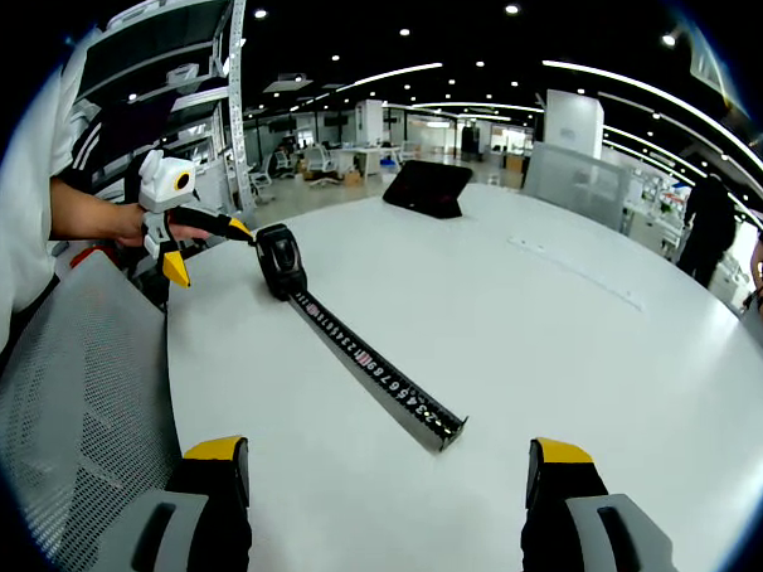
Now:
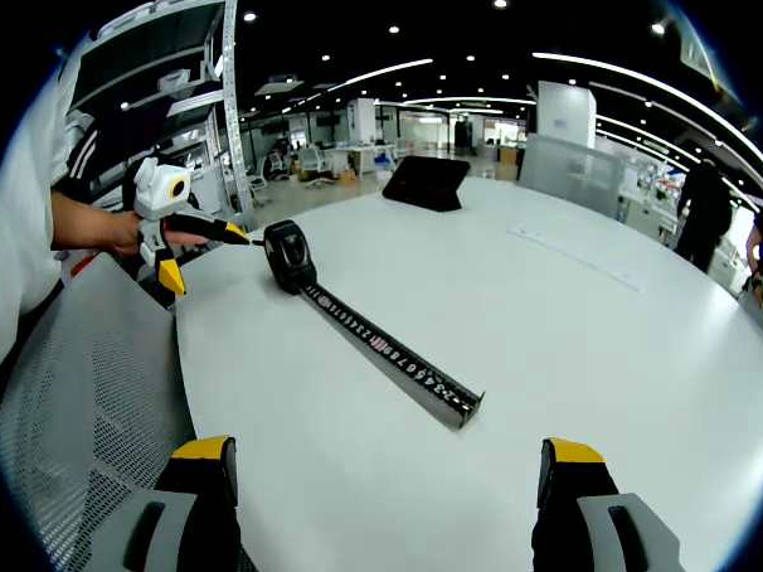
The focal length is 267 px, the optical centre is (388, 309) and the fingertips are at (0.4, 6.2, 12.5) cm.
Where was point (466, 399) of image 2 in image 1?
[448, 422]
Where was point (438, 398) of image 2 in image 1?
[419, 420]
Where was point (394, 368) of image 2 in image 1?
[377, 385]
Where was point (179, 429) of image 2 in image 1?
[163, 430]
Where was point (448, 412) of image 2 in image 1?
[429, 435]
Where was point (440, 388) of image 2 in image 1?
[422, 409]
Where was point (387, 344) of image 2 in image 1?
[371, 359]
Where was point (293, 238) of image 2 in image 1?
[284, 244]
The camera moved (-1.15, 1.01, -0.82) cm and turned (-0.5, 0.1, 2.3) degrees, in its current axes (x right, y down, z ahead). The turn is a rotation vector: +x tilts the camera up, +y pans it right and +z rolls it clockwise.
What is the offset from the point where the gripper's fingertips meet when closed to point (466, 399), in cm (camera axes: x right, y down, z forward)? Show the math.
In image 1: (448, 422)
Lens distortion: too large to triangulate
Depth ~ 17.9 cm
Right of the camera ~ 5.6 cm
Down from the camera ~ 6.4 cm
From the fingertips = (right, down, depth) - fingertips = (5.6, 6.4, 17.9) - (0.4, 6.2, 12.5) = (5.2, 0.2, 5.4) cm
Between the fingers? no
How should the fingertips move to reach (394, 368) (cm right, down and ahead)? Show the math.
In image 1: (377, 385)
Lens distortion: small
Corrected for the turn = (377, 385) rotated by (0.5, -0.1, -2.3) degrees = (380, 383)
Shift in y = 383 - 368 = 15 px
Pixels from centre = 383 - 309 = 74 px
Depth = (focal length * move down - pixels from centre * move ahead) / shift = (267 * 1.01 - 74 * (-0.82)) / 15 = (269.67 - (-60.68)) / 15 = 330.35 / 15 = 22.0 cm
Right of the camera = (x - centre x) * depth / focal length = (394 - 388) * 22.0 / 267 = 0.5 cm
Down from the camera = (y - centre y) * depth / focal length = (368 - 309) * 22.0 / 267 = 4.9 cm
From the fingertips = (right, down, depth) - fingertips = (0.5, 4.9, 22.0) - (0.4, 6.2, 12.5) = (0.1, -1.3, 9.5) cm
Between the fingers? no
